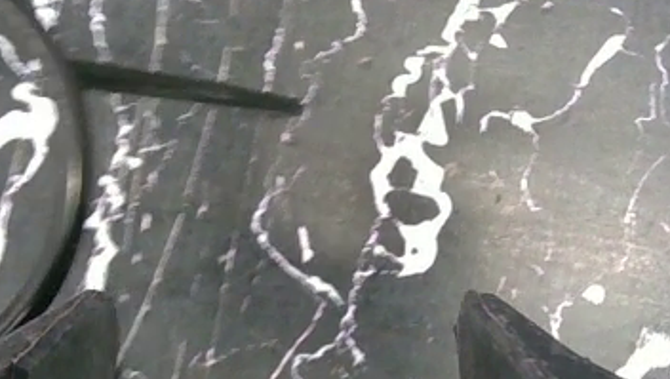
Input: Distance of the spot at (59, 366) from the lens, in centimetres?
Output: Around 11.6 cm.
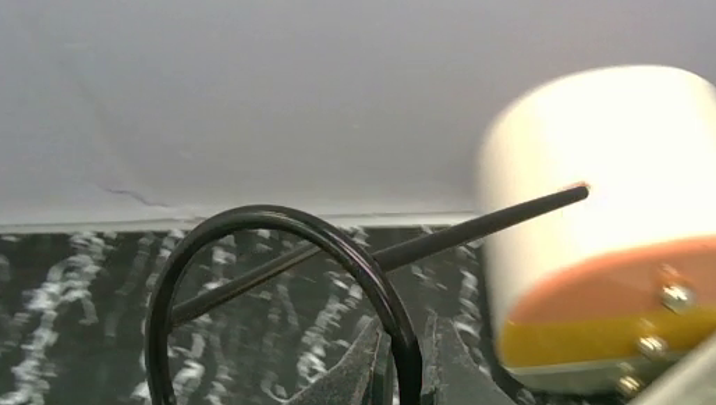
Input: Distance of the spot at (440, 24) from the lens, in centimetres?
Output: Around 51.9 cm.
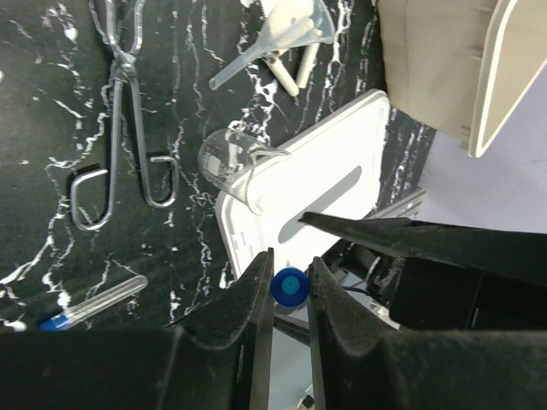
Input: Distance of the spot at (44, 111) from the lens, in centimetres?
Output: Around 22.7 cm.
